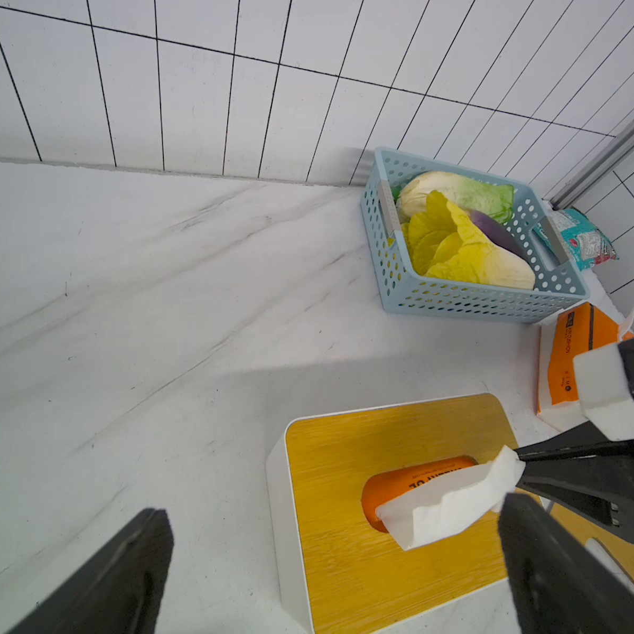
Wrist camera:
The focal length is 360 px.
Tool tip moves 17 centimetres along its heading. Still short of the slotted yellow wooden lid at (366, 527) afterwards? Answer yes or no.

no

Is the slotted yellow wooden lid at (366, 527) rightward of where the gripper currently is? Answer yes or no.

yes

